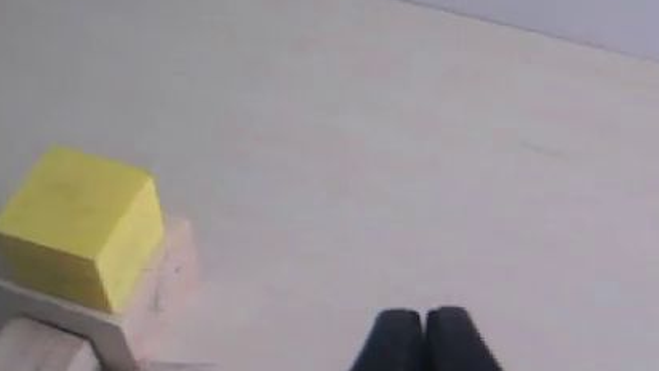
<question>I'd like to know the width of the yellow cube. Report lengths in millimeters. Return JSON.</question>
<answer>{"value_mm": 84}</answer>
<question>Depth reading at the yellow cube (millimeters)? Return JSON.</question>
<answer>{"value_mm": 409}</answer>
